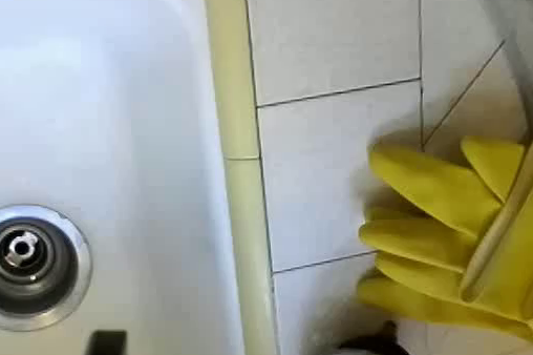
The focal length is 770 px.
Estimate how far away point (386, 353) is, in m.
0.575
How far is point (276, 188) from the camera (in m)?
0.554
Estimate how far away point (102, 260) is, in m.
0.661
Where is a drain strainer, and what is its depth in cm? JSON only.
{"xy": [25, 264], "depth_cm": 65.4}
